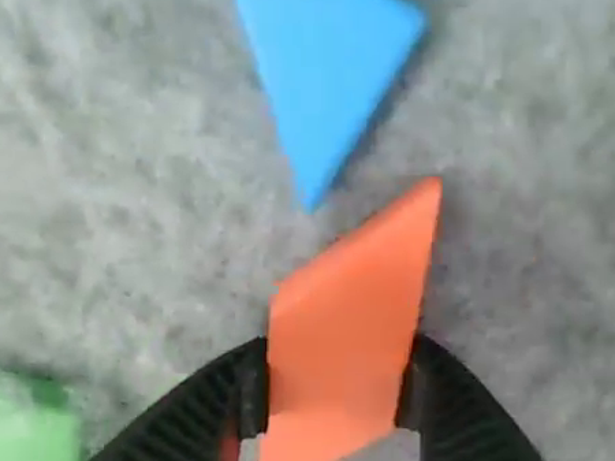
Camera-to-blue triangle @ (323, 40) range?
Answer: Estimated at 0.084 metres.
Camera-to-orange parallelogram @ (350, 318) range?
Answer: Estimated at 0.104 metres.
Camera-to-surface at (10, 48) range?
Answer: Estimated at 0.096 metres.
